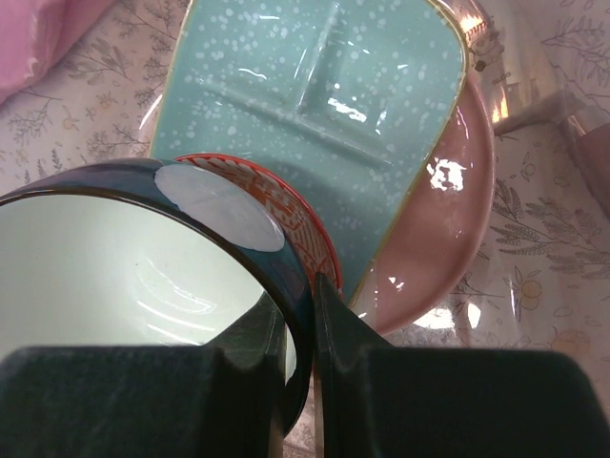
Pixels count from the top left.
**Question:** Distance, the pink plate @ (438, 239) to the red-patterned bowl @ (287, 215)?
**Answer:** 10.5 cm

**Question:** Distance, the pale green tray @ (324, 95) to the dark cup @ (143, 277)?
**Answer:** 11.8 cm

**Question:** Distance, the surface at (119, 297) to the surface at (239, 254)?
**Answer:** 8.3 cm

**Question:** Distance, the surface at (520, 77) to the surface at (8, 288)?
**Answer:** 24.7 cm

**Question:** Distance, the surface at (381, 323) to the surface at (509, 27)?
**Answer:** 17.7 cm

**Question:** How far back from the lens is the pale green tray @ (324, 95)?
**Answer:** 18.4 cm

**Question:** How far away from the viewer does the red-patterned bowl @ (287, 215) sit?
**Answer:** 15.0 cm

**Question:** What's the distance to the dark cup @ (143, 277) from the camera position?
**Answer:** 15.2 cm

